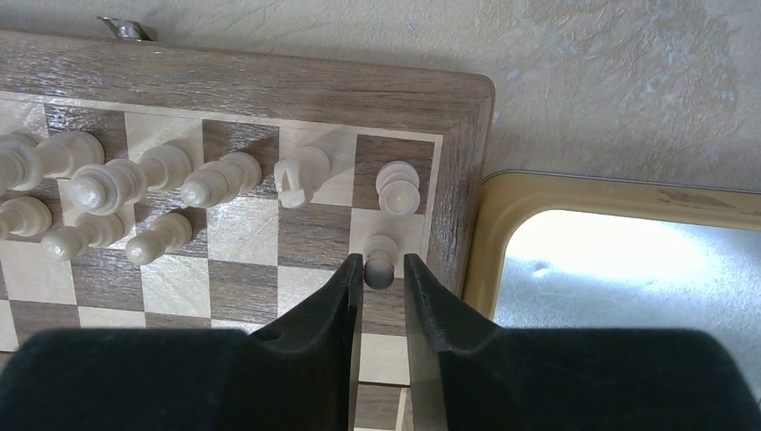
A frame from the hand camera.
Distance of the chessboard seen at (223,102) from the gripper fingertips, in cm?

I'd put it at 8.7 cm.

